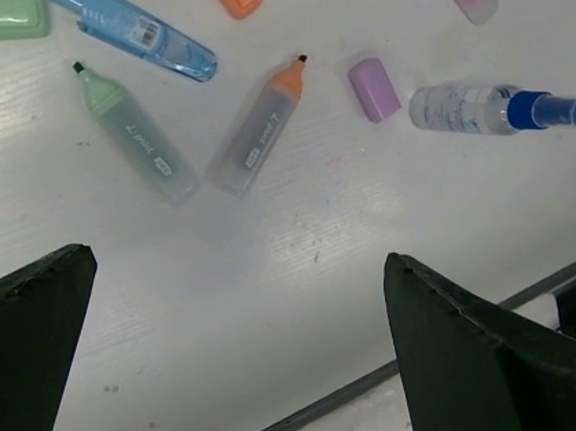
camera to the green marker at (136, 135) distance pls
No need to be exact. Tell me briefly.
0.32 meters.
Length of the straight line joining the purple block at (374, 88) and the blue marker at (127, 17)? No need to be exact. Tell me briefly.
About 0.17 meters.
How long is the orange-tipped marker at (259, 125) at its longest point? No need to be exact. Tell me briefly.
I'd say 0.10 meters.
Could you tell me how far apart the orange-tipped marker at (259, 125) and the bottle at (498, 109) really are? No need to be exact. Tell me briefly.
About 0.14 meters apart.
